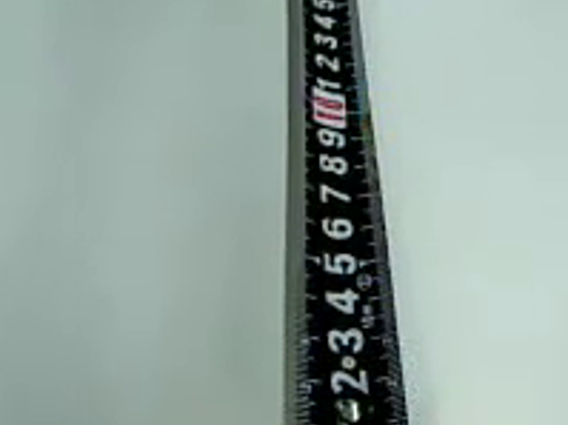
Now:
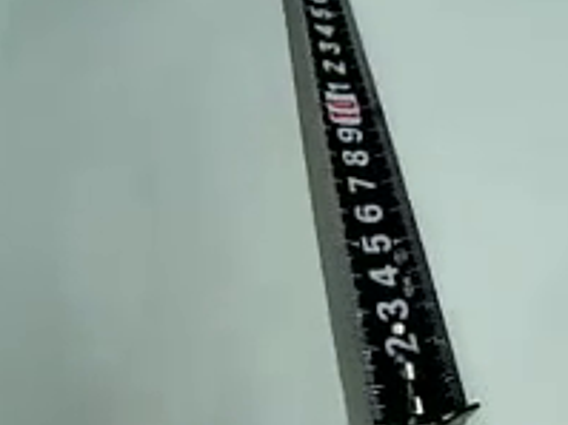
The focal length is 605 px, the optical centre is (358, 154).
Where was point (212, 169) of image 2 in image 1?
[195, 217]
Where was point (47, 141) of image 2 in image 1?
[30, 169]
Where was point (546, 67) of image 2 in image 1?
out of view
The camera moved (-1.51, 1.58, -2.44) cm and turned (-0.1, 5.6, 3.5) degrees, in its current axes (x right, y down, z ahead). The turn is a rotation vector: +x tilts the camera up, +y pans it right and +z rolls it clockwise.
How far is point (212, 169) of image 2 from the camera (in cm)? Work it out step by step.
Same point in image 1: (195, 217)
Lens distortion: small
With the camera's turn undone = (195, 217) rotated by (0.1, -5.6, -3.5) degrees = (134, 230)
Parallax in x = 134 - 212 = -78 px
Pixels from centre = 134 - 358 = -224 px
Depth = (focal length · move right - pixels from centre · move ahead) / parallax = (605 · (-1.51) - (-224) · (-2.44)) / (-78) = (-913.55 - 546.56) / (-78) = -1460.11 / (-78) = 18.7 cm
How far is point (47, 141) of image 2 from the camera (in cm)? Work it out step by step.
Same point in image 1: (30, 169)
Lens distortion: too large to triangulate
Estimated depth ≈ 18.7 cm
